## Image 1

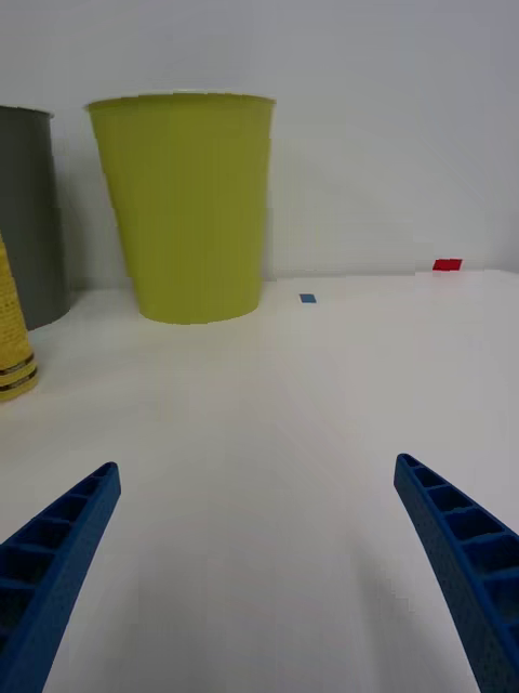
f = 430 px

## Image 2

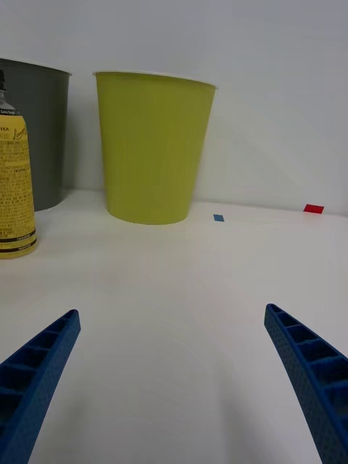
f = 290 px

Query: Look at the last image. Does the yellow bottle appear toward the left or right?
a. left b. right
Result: a
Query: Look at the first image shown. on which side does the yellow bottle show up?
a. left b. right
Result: a
